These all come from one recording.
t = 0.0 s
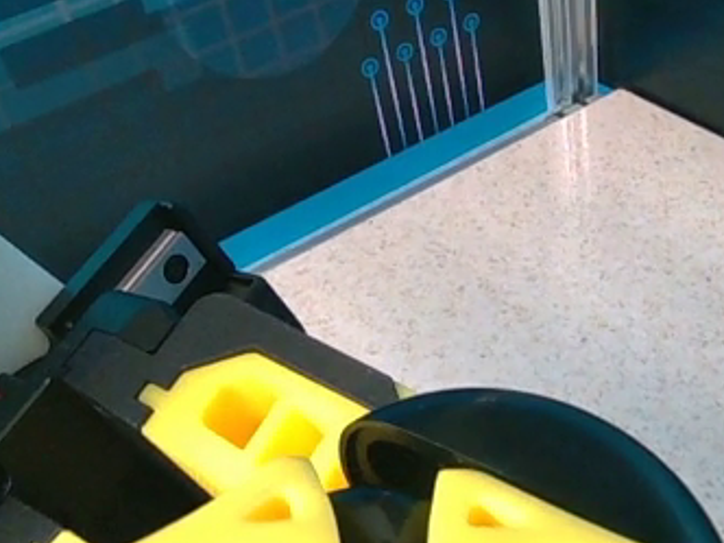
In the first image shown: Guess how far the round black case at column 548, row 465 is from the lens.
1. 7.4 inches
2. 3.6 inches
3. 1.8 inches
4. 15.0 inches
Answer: 2. 3.6 inches
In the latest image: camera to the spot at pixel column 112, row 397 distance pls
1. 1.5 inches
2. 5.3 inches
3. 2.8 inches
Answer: 2. 5.3 inches
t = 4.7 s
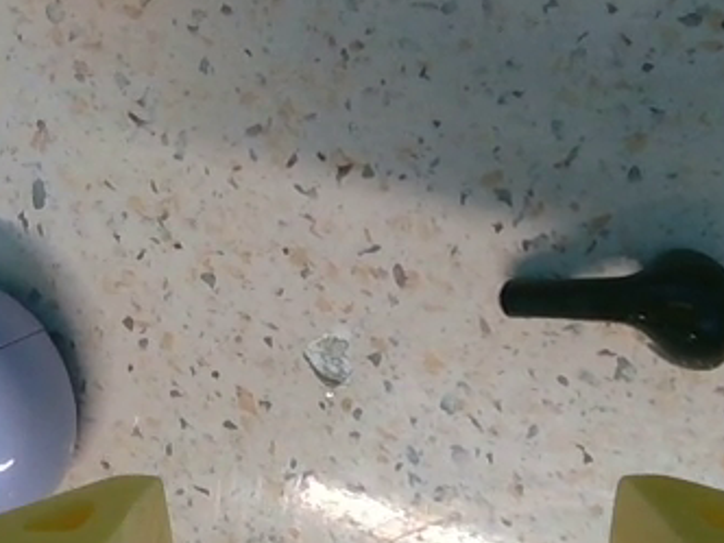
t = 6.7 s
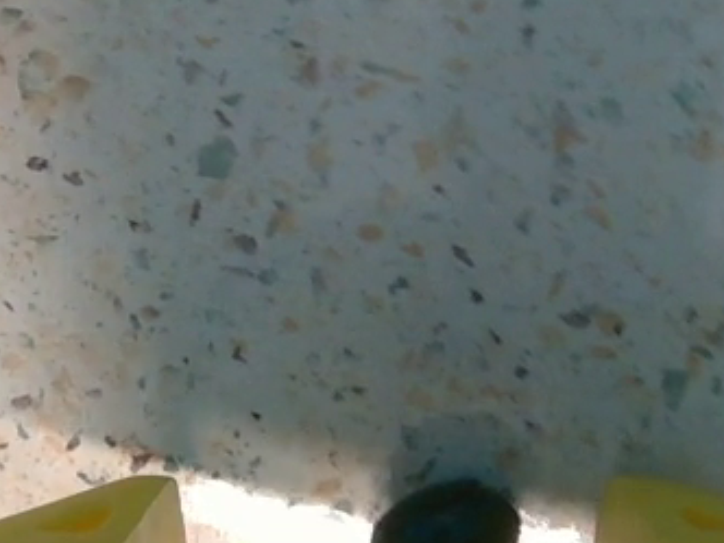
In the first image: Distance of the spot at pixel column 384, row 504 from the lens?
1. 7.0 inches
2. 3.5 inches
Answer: 2. 3.5 inches
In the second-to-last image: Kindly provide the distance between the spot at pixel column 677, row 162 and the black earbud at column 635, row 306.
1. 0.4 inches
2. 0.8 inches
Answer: 2. 0.8 inches
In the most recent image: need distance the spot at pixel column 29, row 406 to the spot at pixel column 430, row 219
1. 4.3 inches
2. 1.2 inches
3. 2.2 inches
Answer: 3. 2.2 inches
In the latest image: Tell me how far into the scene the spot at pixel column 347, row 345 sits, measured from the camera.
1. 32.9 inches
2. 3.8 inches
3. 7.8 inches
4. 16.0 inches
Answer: 2. 3.8 inches
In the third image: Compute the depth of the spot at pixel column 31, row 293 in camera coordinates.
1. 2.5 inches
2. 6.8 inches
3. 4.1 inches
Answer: 3. 4.1 inches
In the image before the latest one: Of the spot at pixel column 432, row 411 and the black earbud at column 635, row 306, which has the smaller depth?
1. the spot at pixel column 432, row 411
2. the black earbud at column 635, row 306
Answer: 2. the black earbud at column 635, row 306
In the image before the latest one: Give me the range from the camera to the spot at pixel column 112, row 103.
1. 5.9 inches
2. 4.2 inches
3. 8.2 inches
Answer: 1. 5.9 inches
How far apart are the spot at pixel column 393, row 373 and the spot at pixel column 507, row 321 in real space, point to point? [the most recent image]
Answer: 0.6 inches
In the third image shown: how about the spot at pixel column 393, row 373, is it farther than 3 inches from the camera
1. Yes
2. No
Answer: 1. Yes
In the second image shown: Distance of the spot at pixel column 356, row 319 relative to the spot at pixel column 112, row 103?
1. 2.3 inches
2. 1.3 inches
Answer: 1. 2.3 inches
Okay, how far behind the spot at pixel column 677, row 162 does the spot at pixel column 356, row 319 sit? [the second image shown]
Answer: 0.9 inches
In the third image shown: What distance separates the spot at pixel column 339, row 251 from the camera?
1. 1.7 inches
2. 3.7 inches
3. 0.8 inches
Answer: 2. 3.7 inches
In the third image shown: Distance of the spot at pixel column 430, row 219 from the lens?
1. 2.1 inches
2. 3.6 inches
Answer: 2. 3.6 inches
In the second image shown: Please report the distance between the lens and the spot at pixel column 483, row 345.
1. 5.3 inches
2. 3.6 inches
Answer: 1. 5.3 inches
